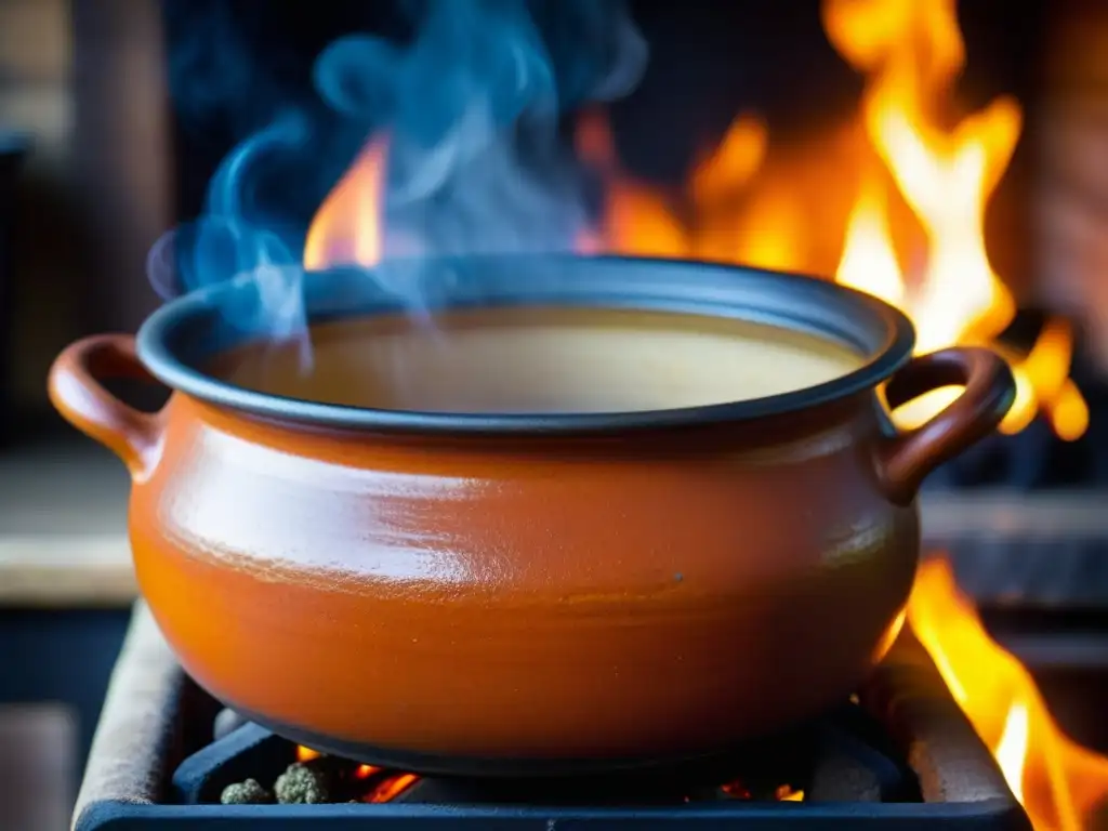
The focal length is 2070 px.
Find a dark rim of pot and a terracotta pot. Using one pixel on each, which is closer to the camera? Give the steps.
Dark rim of pot: at (537, 287), depth ≈ 78.8 cm
Terracotta pot: at (528, 529), depth ≈ 59.7 cm
Depths: 59.7 < 78.8
Closer: terracotta pot
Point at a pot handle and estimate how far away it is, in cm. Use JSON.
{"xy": [949, 422], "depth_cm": 64.5}
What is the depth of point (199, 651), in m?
0.64
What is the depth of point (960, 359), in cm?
68.8
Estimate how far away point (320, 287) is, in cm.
76.3
